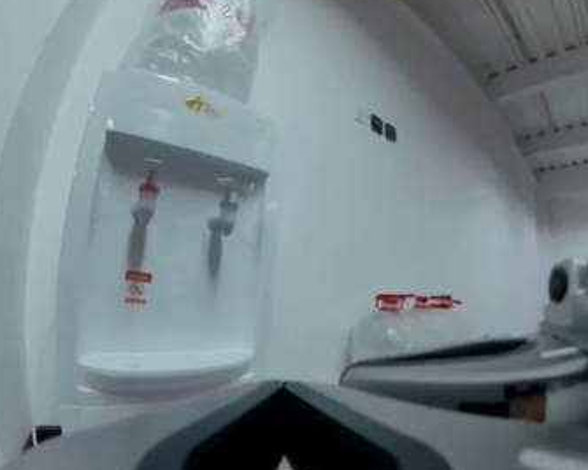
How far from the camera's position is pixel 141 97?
0.29 metres

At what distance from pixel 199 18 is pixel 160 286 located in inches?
19.13

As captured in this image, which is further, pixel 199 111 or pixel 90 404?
pixel 199 111

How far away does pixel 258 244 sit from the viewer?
39.8 centimetres

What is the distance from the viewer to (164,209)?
32.9 centimetres

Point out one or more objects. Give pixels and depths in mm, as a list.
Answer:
- dispenser [167, 256]: 327 mm

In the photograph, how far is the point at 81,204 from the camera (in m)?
0.24

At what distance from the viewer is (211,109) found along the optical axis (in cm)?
35.3

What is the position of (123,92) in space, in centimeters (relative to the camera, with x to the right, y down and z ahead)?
(-21.4, -19.0, 27.9)

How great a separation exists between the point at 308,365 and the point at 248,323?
611mm

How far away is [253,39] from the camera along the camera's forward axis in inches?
19.46

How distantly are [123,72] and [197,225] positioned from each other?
236 mm

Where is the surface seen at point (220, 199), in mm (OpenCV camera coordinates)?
(-107, -54, 375)

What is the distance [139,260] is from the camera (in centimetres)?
30.2

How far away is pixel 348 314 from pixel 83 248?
94.5 centimetres

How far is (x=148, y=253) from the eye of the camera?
31.1 cm

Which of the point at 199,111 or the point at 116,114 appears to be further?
the point at 199,111

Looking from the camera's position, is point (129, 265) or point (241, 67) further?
point (241, 67)
